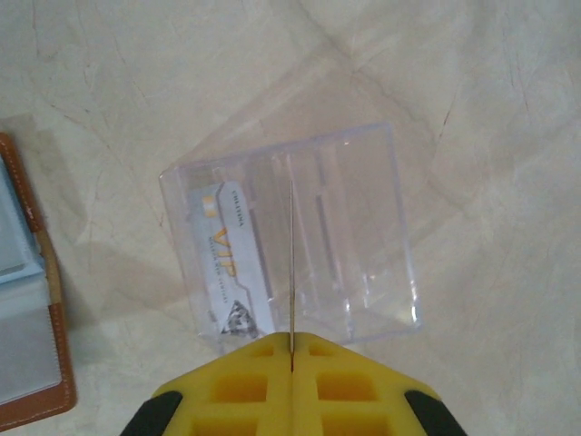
How far must the end effector move forward until its tips are level with the card holder at pixel (37, 388) (inches)? ~2.5 inches
In the wrist view, how should the gripper be shifted to sit in line with the card holder at pixel (37, 388) (inches)? 5.4 inches left / 3.7 inches down
